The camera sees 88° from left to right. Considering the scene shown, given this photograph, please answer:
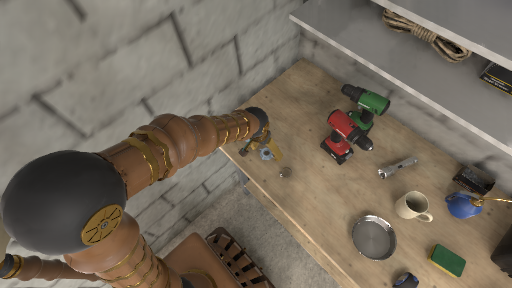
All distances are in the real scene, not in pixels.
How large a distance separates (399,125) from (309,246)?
853 millimetres

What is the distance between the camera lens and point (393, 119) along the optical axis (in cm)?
118.6

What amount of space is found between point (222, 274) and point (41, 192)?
0.973 m

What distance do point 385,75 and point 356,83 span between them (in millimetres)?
488

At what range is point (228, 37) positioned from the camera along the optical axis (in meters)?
0.986

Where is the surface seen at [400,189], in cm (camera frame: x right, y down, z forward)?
(56.2, 17.7, 103.8)

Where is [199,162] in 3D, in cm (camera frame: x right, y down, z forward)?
(-30.4, 9.9, 143.5)

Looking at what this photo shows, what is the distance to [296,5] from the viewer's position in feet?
3.761

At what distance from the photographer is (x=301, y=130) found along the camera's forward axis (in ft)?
3.903

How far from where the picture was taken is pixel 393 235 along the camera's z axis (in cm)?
92.9

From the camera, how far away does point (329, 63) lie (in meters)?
1.283

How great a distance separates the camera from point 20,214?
0.273 m

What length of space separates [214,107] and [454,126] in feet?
3.136

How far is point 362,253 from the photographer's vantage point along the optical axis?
3.049 ft

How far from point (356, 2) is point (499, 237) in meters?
0.957

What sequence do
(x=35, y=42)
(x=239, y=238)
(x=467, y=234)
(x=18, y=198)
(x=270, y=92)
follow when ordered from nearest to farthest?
(x=18, y=198)
(x=35, y=42)
(x=467, y=234)
(x=270, y=92)
(x=239, y=238)

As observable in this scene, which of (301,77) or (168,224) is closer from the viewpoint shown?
(301,77)

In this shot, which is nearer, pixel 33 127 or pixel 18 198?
pixel 18 198

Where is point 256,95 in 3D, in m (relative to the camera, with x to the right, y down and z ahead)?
(0.002, -0.236, 1.298)

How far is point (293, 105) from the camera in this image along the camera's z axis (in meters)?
1.256

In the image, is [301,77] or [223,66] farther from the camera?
[301,77]

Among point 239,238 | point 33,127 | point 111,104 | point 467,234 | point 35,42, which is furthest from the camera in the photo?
point 239,238

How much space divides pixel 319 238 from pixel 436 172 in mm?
545
